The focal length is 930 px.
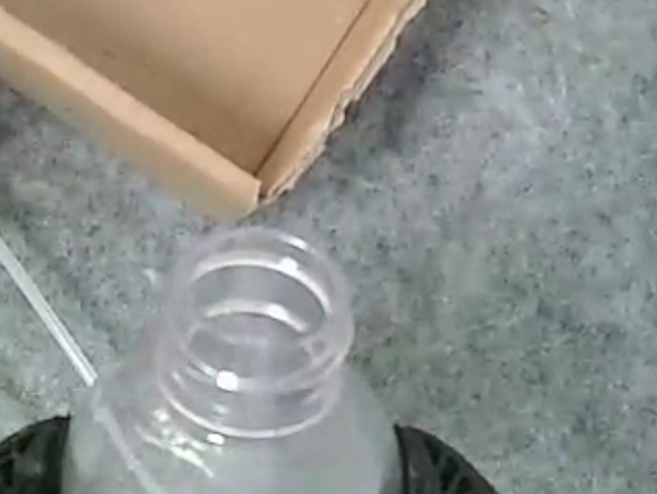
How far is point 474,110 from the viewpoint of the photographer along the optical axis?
0.228m

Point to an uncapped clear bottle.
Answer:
(236, 408)

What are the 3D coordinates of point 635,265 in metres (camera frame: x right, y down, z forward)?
(0.073, 0.005, 0.233)

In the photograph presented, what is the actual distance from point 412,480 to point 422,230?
0.106 m

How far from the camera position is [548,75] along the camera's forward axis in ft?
0.761

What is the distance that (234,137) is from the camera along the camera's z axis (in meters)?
0.212

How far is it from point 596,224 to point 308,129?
0.095 metres

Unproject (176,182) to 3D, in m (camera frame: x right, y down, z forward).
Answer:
(-0.030, -0.013, 0.184)

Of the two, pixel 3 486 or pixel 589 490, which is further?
pixel 589 490

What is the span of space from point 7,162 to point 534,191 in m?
0.123

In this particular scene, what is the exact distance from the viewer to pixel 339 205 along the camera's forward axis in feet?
0.721

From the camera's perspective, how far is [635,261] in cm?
23.3

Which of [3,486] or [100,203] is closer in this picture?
[3,486]

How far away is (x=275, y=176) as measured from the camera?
168 mm

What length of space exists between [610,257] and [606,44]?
0.051m

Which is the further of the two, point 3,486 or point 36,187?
point 36,187

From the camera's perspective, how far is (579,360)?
0.229m

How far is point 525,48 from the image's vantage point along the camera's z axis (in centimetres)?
23.1
